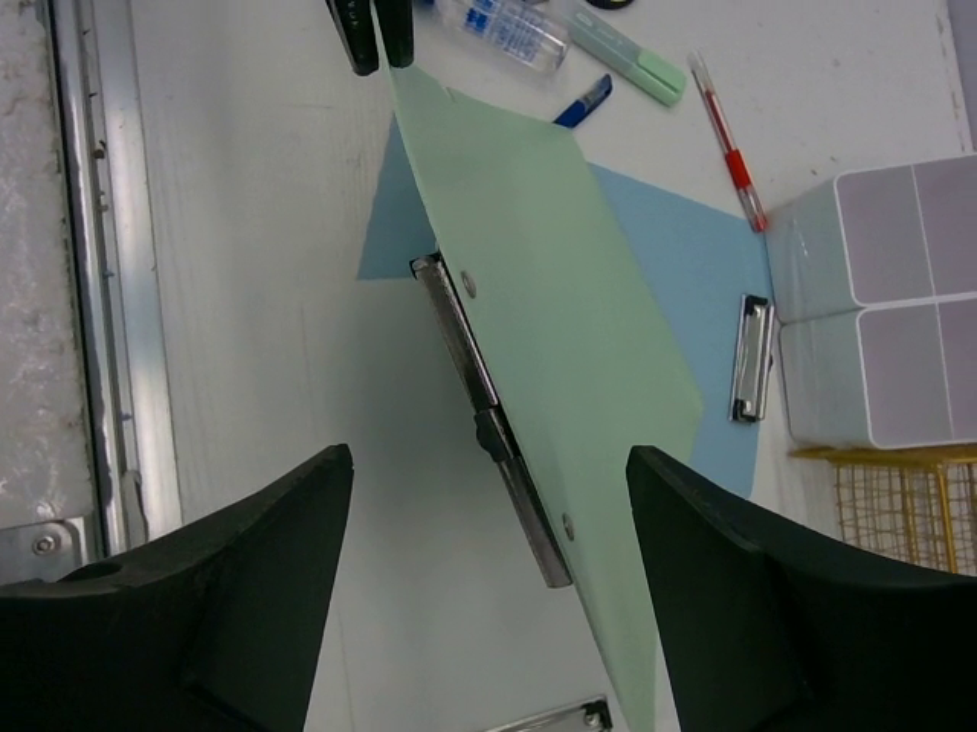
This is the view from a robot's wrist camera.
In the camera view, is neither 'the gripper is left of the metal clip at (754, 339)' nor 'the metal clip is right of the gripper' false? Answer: yes
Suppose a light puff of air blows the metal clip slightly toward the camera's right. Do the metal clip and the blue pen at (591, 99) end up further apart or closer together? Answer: further apart
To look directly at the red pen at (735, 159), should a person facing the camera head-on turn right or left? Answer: left
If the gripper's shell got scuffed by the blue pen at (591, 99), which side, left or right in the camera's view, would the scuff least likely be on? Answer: left
